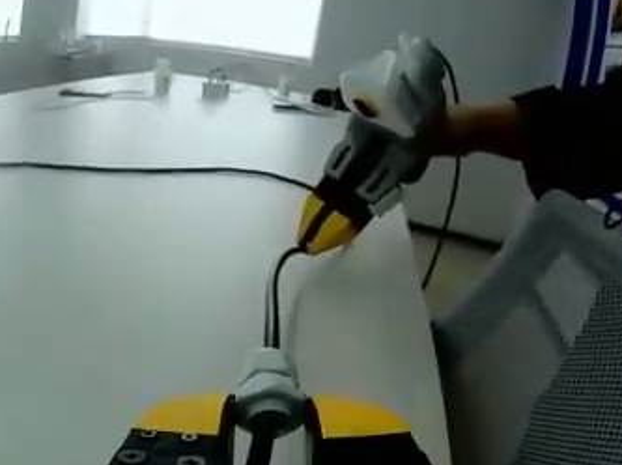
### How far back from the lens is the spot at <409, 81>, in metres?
Roughly 0.276 metres

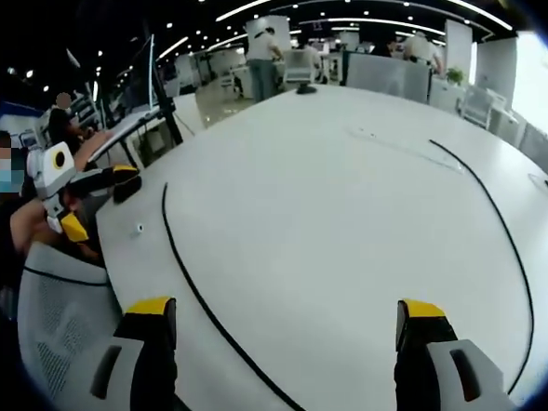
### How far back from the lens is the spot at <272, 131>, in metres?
Roughly 0.499 metres

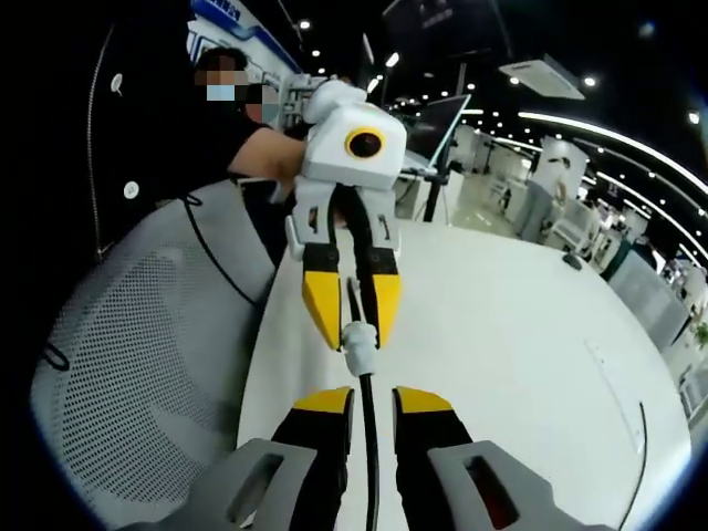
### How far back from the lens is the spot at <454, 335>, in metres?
Roughly 0.295 metres

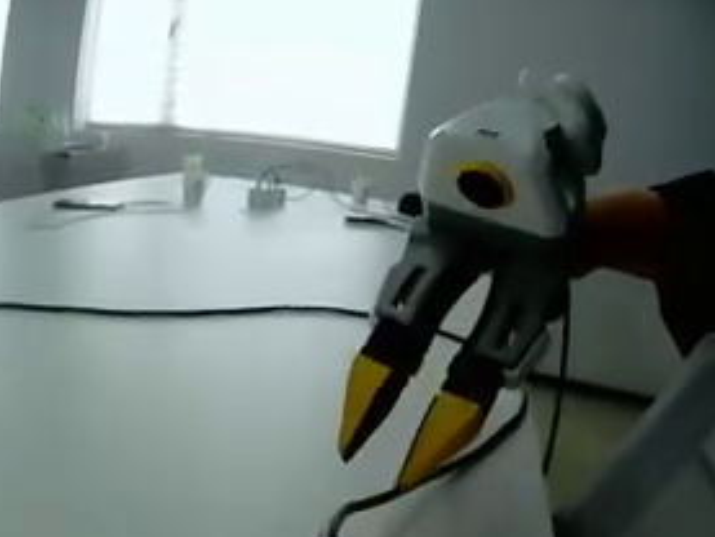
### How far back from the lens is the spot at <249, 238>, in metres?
Roughly 1.039 metres

